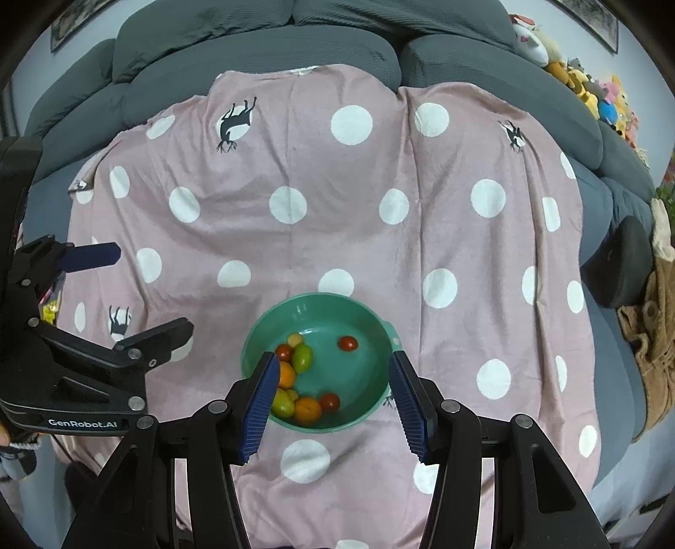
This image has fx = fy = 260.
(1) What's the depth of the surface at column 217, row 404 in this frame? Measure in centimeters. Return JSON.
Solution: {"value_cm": 7.5}
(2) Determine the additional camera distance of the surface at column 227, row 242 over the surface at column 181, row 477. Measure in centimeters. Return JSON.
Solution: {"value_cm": 20.9}
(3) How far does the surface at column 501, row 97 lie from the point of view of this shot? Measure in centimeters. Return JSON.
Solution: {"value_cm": 35.7}
